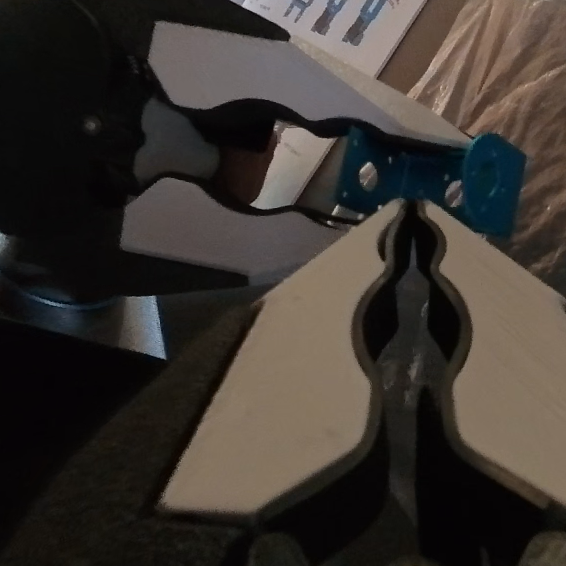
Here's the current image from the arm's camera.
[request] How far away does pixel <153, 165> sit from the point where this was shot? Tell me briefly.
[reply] 19.3 centimetres or so.
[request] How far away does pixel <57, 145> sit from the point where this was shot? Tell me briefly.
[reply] Maybe 17.7 centimetres.
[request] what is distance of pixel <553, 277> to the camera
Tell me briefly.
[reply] Somewhere near 14.6 centimetres.
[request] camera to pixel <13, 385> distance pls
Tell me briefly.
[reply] Around 26.9 centimetres.
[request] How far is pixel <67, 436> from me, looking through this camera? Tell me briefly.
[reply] Depth: 27.0 centimetres.
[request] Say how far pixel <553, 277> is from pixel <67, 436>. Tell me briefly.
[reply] Looks like 21.9 centimetres.
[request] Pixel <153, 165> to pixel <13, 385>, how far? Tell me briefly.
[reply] 13.0 centimetres or so.
